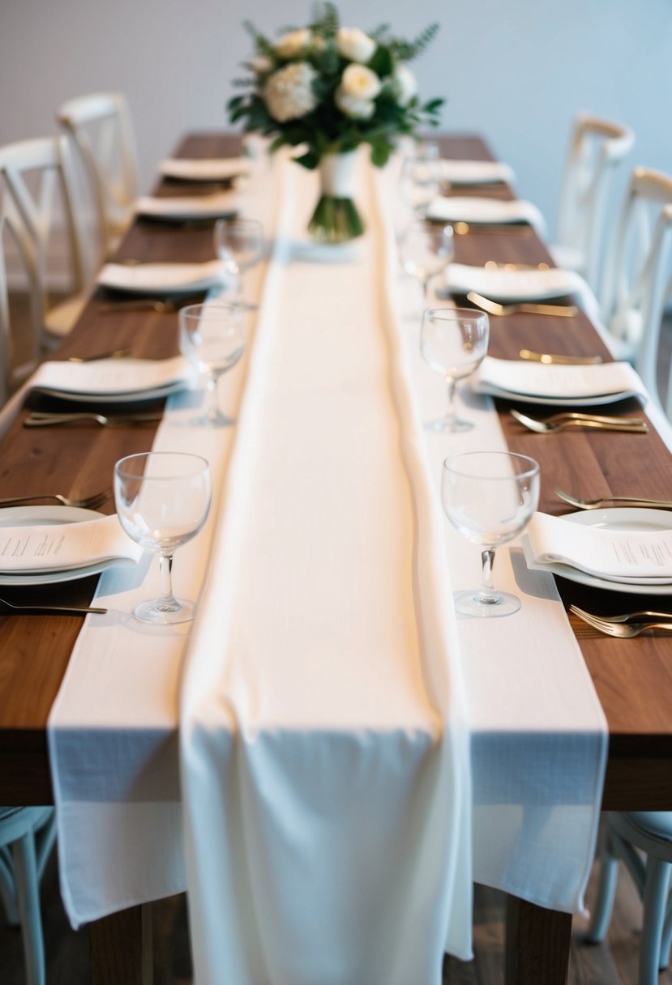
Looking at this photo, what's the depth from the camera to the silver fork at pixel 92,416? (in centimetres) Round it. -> 230 centimetres
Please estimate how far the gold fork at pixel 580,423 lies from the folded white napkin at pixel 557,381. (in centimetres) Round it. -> 14 centimetres
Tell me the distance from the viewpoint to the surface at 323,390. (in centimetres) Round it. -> 242 centimetres
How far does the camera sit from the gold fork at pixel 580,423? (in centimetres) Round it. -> 229 centimetres
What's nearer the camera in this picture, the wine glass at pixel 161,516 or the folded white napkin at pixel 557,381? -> The wine glass
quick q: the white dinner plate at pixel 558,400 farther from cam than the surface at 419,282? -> No
